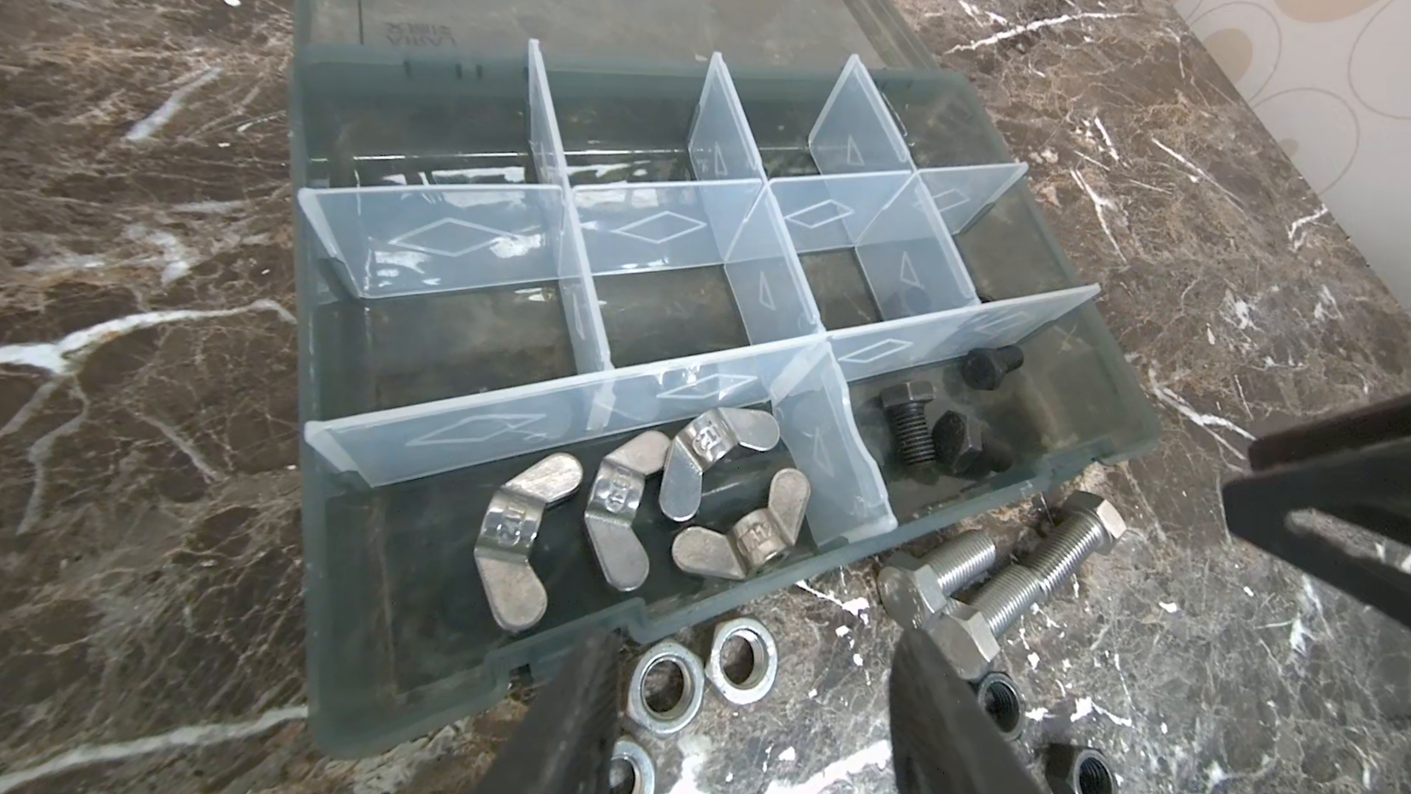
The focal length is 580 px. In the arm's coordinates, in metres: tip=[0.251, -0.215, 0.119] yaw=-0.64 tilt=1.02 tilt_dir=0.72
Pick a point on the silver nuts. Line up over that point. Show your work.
Silver nuts: at (717, 677)
Spot straight below the gripper: (639, 681)
Gap right in the image ≈ 0.025 m
Gap up in the image ≈ 0.001 m
Image right, in the arm's axes = (cos(yaw), sin(yaw)) = (cos(-0.64), sin(-0.64)) = (0.802, -0.597)
Image up, in the arm's axes = (-sin(yaw), cos(yaw)) = (0.597, 0.802)
Move = gap right · image right + gap up · image up = 0.025 · (0.802, -0.597) + 0.001 · (0.597, 0.802) = (0.021, -0.014) m
New position = tip + move = (0.251, -0.215) + (0.021, -0.014) = (0.272, -0.229) m
Distance to move = √(0.021² + (-0.014)²) = 0.025 m
Lined up before the move (within 0.02 m)? 0.025 ≥ 0.02, so no
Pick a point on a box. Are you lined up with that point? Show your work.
Box: at (399, 681)
Spot straight below the gripper: (639, 681)
Gap right in the image ≈ -0.068 m
Gap up in the image ≈ 0.001 m
Image right, in the arm's axes = (cos(yaw), sin(yaw)) = (cos(-0.64), sin(-0.64)) = (0.802, -0.597)
Image up, in the arm's axes = (-sin(yaw), cos(yaw)) = (0.597, 0.802)
Move = gap right · image right + gap up · image up = -0.068 · (0.802, -0.597) + 0.001 · (0.597, 0.802) = (-0.054, 0.041) m
New position = tip + move = (0.251, -0.215) + (-0.054, 0.041) = (0.197, -0.174) m
Distance to move = √((-0.054)² + 0.041²) = 0.068 m
Lined up (within 0.02 m)? 0.068 ≥ 0.02, so no
